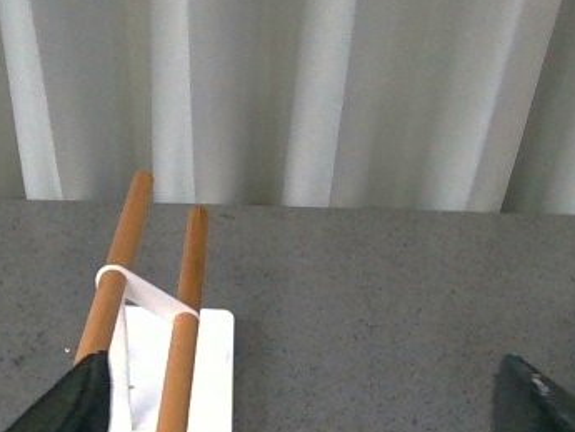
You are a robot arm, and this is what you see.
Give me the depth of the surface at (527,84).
64.9 cm
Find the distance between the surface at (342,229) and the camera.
68.6 cm
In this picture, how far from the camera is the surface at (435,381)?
49.5 cm
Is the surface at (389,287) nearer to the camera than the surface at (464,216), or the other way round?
the surface at (389,287)
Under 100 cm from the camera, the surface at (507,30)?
yes
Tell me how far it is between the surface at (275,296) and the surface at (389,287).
10.4 cm
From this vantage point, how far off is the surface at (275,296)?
57.3 cm
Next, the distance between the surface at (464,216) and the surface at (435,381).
28.1 cm
